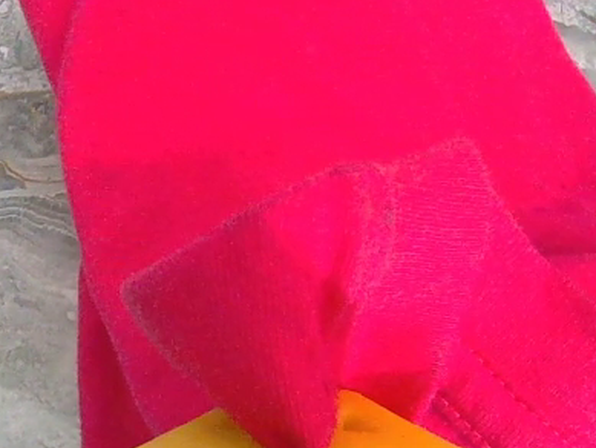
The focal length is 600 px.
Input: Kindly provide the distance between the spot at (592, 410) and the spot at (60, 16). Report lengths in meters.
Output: 0.169 m.
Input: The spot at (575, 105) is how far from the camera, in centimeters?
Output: 21.8 cm.
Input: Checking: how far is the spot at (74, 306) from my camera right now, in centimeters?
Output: 17.9 cm.
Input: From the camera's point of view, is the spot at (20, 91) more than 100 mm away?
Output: Yes.
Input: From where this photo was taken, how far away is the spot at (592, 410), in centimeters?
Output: 9.8 cm.
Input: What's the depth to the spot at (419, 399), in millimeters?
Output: 89 mm.
